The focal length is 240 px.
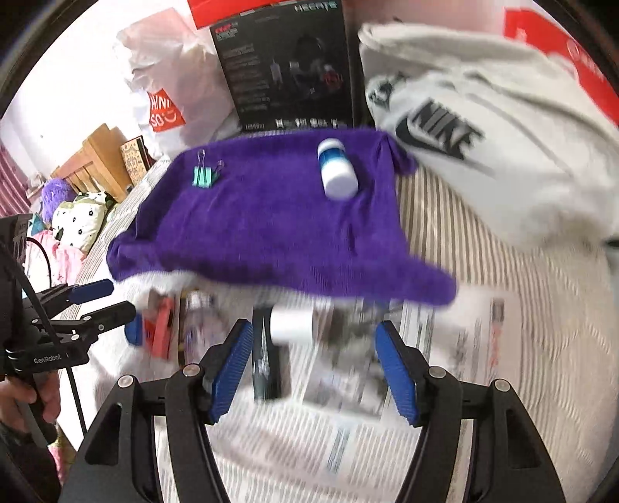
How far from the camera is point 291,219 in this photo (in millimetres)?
246

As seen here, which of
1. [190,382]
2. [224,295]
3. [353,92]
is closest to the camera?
[190,382]

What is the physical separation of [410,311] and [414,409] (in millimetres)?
128

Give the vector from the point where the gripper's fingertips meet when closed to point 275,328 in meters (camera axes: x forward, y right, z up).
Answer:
(0.037, -0.030, -0.011)

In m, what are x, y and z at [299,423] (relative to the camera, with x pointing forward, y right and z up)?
(0.148, -0.011, -0.119)

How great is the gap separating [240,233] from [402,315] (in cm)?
18.1

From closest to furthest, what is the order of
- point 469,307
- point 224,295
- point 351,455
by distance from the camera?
point 351,455, point 469,307, point 224,295

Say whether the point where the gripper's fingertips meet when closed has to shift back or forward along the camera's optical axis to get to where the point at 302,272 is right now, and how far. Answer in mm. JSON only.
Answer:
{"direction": "forward", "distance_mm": 56}

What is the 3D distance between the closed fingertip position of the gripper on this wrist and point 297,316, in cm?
3.9

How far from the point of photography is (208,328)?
0.171 metres

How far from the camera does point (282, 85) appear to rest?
292mm

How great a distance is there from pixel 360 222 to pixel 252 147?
0.208m

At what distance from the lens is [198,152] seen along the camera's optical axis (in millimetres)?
327

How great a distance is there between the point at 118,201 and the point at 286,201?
3.549 feet

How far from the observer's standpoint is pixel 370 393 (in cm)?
15.4

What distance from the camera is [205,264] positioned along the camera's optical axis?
0.206 metres

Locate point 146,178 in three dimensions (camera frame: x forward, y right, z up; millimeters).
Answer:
(393, -362, 181)

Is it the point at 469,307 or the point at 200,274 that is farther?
the point at 200,274

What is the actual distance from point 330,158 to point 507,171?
0.185 m

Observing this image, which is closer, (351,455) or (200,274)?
(351,455)

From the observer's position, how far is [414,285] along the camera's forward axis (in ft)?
0.556

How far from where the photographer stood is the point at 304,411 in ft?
0.502

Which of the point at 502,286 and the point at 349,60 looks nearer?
the point at 502,286

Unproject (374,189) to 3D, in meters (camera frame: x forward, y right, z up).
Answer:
(0.246, 0.066, 0.081)

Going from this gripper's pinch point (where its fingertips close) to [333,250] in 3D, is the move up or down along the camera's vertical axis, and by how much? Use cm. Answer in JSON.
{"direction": "up", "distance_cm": 4.8}

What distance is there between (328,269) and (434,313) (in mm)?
95

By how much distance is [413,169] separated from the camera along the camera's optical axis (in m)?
0.271
